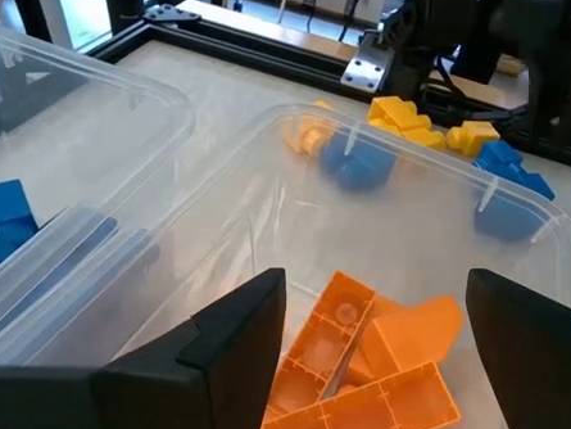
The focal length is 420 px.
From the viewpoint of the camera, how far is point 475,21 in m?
0.458

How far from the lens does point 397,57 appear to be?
0.518m

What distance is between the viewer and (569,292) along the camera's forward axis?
194 mm

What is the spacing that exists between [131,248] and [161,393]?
128 mm

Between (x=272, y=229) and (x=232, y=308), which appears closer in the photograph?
(x=232, y=308)

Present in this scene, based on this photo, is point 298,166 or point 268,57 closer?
point 298,166

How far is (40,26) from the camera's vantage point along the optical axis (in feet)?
6.603

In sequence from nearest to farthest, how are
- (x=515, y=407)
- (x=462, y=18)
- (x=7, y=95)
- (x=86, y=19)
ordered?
(x=515, y=407), (x=7, y=95), (x=462, y=18), (x=86, y=19)

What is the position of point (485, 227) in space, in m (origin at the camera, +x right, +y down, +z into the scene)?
(0.125, 0.008, 0.248)

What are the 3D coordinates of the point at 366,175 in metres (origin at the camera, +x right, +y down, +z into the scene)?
(0.052, -0.025, 0.265)

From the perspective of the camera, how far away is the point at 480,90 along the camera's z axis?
62.0 centimetres

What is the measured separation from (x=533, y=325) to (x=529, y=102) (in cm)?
34.2

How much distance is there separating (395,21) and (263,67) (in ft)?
0.621

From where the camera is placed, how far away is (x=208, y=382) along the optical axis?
62mm

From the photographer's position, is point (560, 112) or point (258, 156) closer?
point (258, 156)

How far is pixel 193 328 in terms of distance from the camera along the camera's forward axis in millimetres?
74

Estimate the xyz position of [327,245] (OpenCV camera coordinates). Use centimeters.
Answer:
(3.9, 2.8, 37.4)

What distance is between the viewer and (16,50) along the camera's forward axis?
0.267 m

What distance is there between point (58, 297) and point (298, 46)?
56.3 cm

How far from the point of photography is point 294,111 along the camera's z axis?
25.2cm

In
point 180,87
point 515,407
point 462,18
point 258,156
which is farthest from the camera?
point 180,87

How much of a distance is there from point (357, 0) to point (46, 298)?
11.618 feet

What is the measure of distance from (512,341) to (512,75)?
79.9cm
